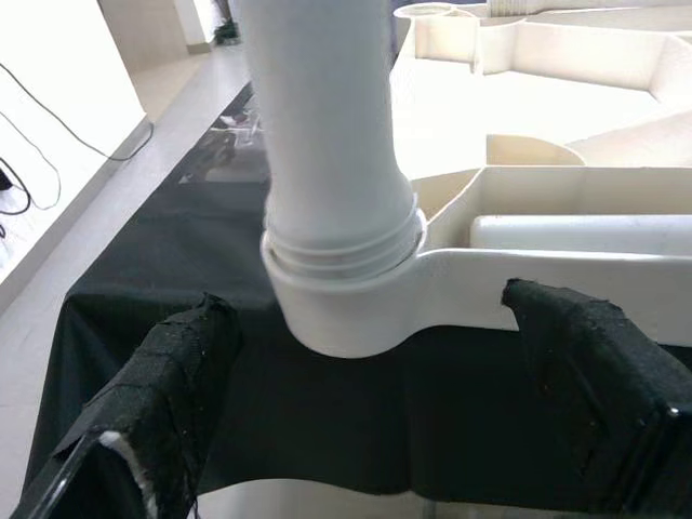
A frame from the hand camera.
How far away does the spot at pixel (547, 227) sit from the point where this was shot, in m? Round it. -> 0.18 m
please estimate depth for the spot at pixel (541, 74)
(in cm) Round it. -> 37 cm
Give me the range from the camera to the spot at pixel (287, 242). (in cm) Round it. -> 15 cm
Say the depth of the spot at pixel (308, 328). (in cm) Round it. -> 18 cm
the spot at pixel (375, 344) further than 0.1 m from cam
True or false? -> true
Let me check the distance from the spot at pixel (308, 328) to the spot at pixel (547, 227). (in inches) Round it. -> 4 in
